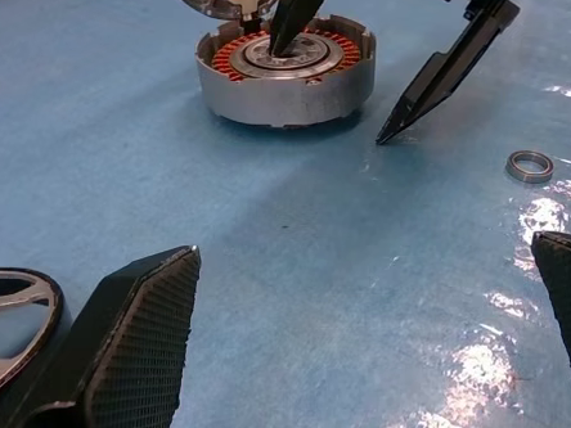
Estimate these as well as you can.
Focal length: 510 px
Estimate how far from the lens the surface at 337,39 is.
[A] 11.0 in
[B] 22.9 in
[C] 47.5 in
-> A
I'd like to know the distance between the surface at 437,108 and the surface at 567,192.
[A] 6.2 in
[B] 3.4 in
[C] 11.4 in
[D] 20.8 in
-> B
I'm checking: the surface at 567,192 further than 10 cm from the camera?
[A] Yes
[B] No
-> A
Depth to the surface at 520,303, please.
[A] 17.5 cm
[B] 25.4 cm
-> A
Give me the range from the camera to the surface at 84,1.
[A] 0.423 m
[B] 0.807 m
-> A
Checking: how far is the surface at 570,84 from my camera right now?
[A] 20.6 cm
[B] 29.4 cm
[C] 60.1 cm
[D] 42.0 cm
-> B
